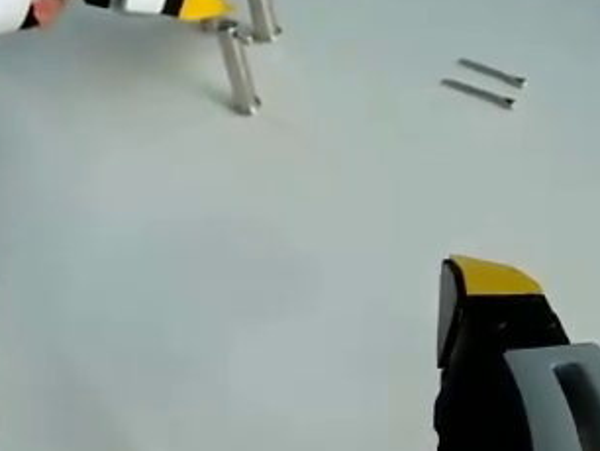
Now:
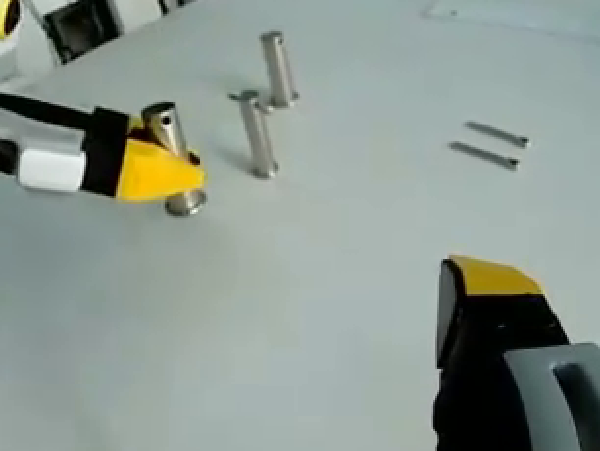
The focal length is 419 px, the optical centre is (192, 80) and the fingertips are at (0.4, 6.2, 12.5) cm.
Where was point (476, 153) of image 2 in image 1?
[469, 91]
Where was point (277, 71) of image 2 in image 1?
[259, 5]
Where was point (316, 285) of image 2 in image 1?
[302, 228]
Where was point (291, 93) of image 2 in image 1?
[273, 27]
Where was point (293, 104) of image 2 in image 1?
[275, 39]
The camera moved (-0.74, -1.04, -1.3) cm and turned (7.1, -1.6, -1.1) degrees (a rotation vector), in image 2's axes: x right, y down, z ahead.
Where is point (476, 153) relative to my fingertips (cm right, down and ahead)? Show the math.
In image 1: (469, 91)
Lens distortion: too large to triangulate
Depth by eye ≈ 22.8 cm
Right of the camera ≈ 18.8 cm
Down from the camera ≈ 4.9 cm
From the fingertips = (right, down, depth) - fingertips = (18.8, 4.9, 22.8) - (0.4, 6.2, 12.5) = (18.4, -1.3, 10.3) cm
Is that point where the fingertips would close? no
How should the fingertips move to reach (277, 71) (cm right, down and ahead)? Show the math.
In image 1: (259, 5)
Lens distortion: too large to triangulate
Depth by eye ≈ 34.6 cm
Right of the camera = (x - centre x) × depth / focal length = (277 - 192) × 34.6 / 419 = 7.0 cm
Down from the camera = (y - centre y) × depth / focal length = (71 - 80) × 34.6 / 419 = -0.7 cm
From the fingertips = (right, down, depth) - fingertips = (7.0, -0.7, 34.6) - (0.4, 6.2, 12.5) = (6.6, -6.9, 22.1) cm
Is that point where the fingertips would close? no
